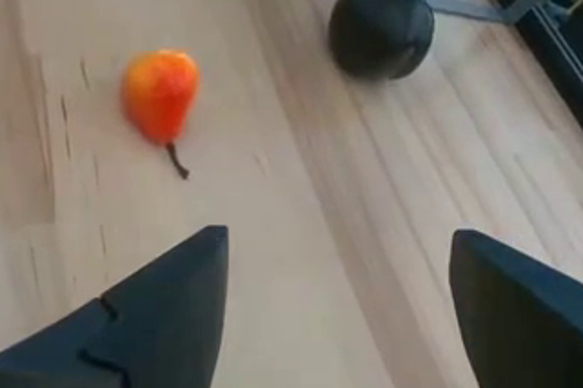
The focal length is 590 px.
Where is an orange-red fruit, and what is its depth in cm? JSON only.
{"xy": [162, 78], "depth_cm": 22.0}
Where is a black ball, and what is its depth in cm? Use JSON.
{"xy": [384, 15], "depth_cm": 30.5}
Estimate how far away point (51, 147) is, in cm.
20.8
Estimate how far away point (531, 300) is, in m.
0.076
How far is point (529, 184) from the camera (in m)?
0.356
